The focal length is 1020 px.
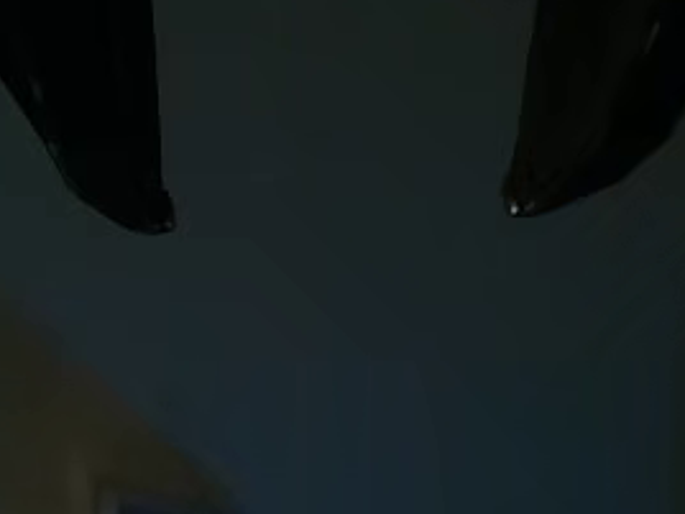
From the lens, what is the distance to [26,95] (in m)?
0.083

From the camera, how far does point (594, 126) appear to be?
0.091 m

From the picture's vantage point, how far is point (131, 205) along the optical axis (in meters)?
0.096

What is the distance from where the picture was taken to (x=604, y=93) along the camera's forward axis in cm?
8.8
